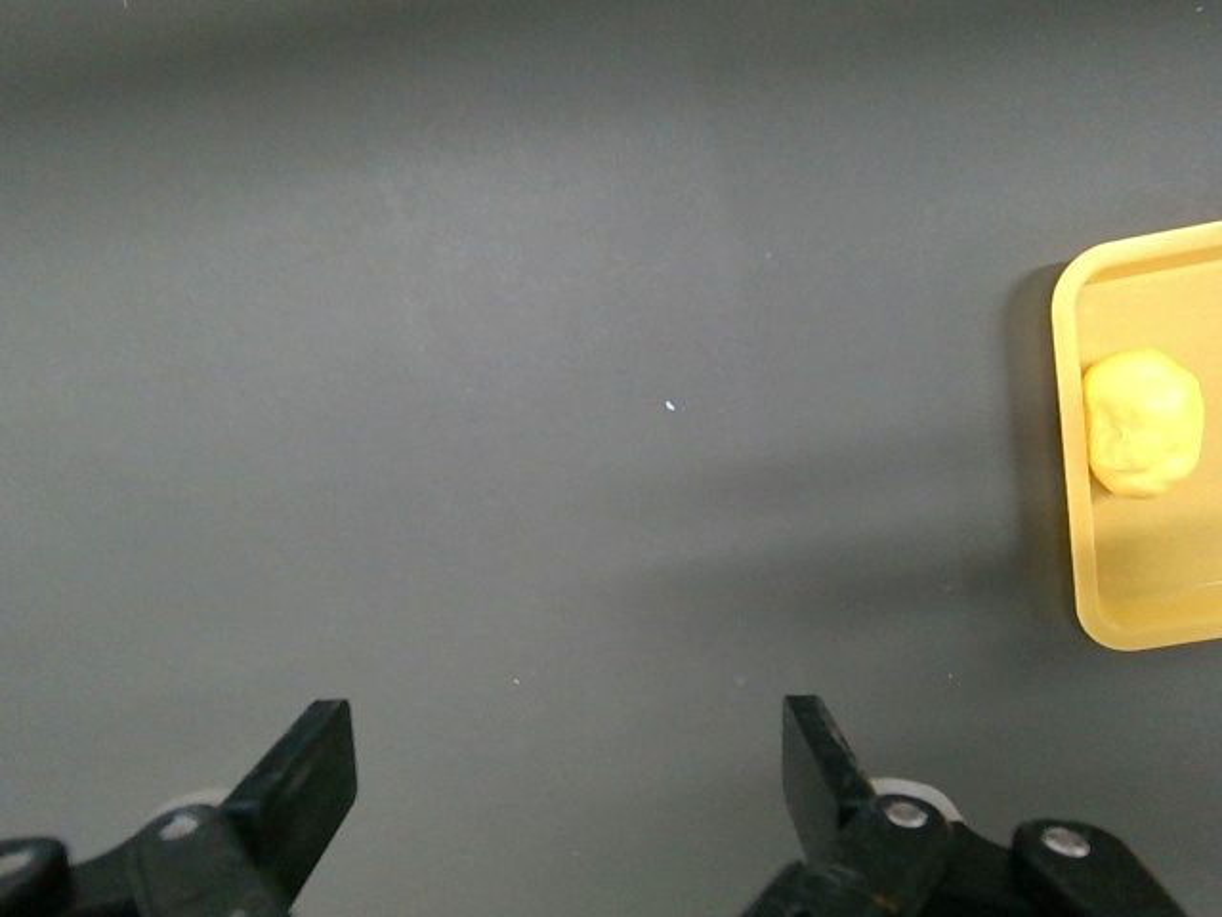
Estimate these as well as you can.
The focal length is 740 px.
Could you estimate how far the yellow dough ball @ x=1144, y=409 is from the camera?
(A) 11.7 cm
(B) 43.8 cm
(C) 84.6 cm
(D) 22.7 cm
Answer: B
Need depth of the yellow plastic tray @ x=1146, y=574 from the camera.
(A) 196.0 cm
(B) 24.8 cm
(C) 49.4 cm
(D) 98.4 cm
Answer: C
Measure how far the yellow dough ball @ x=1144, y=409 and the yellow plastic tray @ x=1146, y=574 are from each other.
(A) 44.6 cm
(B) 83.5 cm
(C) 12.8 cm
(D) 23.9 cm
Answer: C
